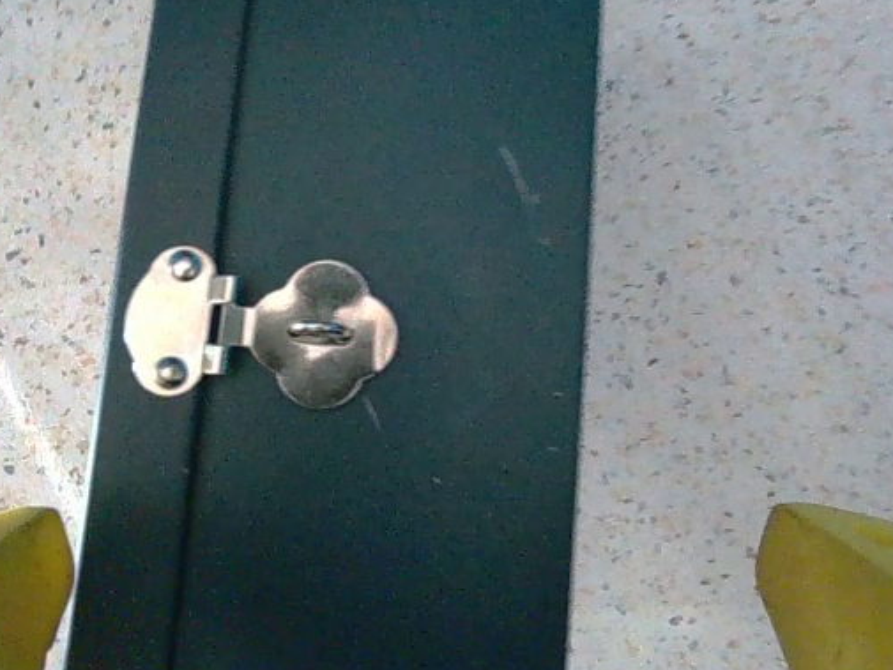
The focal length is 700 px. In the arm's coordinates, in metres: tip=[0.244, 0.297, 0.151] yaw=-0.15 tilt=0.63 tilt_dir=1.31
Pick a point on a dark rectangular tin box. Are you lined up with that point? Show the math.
Dark rectangular tin box: pixel (418, 119)
Going straight down, the gripper lands at: (405, 524)
Gap right in the image ≈ 0.002 m
Gap up in the image ≈ 0.065 m
Image right, in the arm's axes = (cos(yaw), sin(yaw)) = (cos(-0.15), sin(-0.15)) = (0.989, -0.149)
Image up, in the arm's axes = (-sin(yaw), cos(yaw)) = (0.149, 0.989)
Move = gap right · image right + gap up · image up = 0.002 · (0.989, -0.149) + 0.065 · (0.149, 0.989) = (0.012, 0.064) m
New position = tip + move = (0.244, 0.297) + (0.012, 0.064) = (0.256, 0.361) m
Length of the move = √(0.012² + 0.064²) = 0.065 m
Lined up (within 0.02 m)? 0.065 ≥ 0.02, so no
